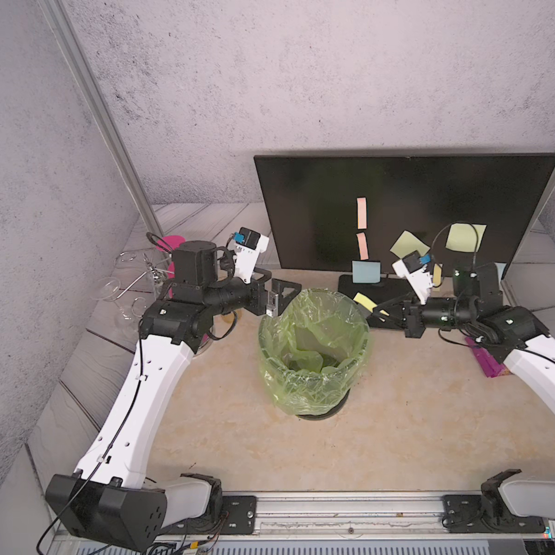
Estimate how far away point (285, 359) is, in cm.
90.5
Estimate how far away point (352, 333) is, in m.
0.80
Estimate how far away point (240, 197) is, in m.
1.06
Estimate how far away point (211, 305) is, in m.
0.54
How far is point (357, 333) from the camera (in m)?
0.79
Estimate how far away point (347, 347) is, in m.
0.85
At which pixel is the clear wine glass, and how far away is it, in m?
(108, 287), 0.803 m
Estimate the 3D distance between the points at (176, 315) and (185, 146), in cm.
64.1
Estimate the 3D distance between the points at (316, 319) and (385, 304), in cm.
21.3
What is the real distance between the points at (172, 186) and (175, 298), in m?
0.63
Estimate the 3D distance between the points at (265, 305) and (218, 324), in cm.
51.6
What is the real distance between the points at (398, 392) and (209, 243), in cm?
63.9
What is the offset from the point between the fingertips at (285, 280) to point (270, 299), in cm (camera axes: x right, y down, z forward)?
-1.7, 3.7, -8.7
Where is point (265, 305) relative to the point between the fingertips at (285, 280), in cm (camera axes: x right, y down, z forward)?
-2.7, 4.7, -8.1
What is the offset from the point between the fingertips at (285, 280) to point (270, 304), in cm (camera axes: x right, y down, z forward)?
-1.9, 4.4, -8.4
